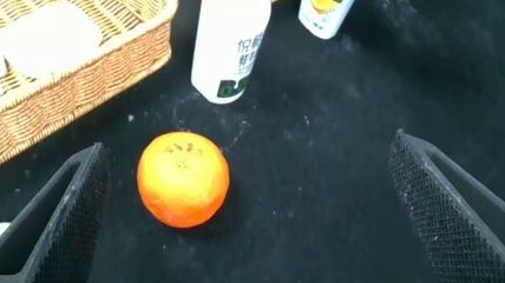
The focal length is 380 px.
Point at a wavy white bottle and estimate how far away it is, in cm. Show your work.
Location: (234, 15)
Endpoints: (200, 21), (264, 31)
Apparent span = √((264 - 200)² + (31 - 21)²) = 65 px
True span ≈ 5.6 cm
Distance = focal length · true span / apparent span = 380 · 5.6 / 65 = 32.7 cm
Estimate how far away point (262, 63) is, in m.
0.426
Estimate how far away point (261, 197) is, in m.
0.350
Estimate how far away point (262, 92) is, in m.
0.407
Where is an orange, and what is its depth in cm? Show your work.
Location: (182, 176)
Endpoints: (182, 132), (182, 226)
Apparent span = 226 - 132 = 94 px
True span ≈ 7.2 cm
Distance = focal length · true span / apparent span = 380 · 7.2 / 94 = 29.1 cm
